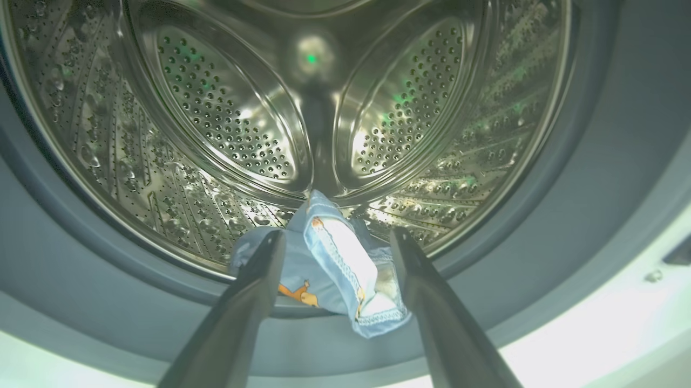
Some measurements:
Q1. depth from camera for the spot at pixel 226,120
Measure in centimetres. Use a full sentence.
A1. The distance from the camera to the spot at pixel 226,120 is 42.9 centimetres.

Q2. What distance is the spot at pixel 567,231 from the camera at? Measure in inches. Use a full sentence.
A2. Looking through the camera, the spot at pixel 567,231 is about 5.4 inches away.

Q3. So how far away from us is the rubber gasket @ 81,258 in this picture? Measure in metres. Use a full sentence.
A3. The depth of the rubber gasket @ 81,258 is 0.148 metres.

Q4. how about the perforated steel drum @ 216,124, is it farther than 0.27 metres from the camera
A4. yep

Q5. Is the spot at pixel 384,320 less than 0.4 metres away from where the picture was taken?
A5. yep

